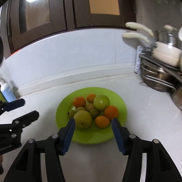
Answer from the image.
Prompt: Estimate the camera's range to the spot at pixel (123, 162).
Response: 13.6 cm

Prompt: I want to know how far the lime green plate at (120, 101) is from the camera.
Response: 27.2 cm

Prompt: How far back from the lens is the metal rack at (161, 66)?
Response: 25.0 cm

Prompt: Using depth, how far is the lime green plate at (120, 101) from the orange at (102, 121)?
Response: 10.6 cm

